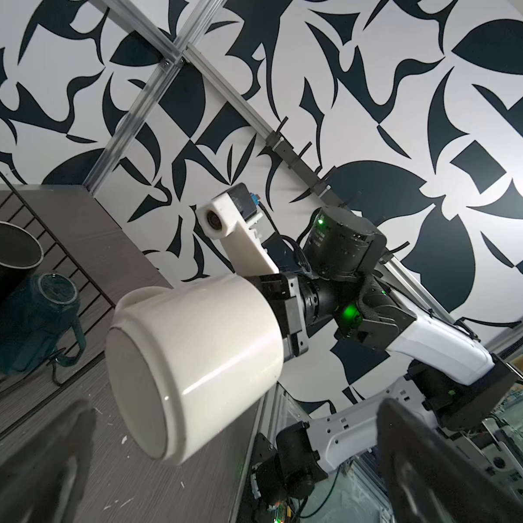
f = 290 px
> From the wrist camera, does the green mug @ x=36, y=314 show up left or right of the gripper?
For the green mug @ x=36, y=314, it's left.
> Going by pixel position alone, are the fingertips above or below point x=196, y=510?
In the image, the fingertips are above point x=196, y=510.
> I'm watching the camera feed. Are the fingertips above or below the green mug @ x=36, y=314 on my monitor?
The fingertips appear below the green mug @ x=36, y=314 in the image.
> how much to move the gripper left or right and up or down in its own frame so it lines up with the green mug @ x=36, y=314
The gripper should go 0.22 meters left and 0.12 meters down.
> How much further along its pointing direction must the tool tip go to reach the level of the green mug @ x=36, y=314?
About 0.20 meters.
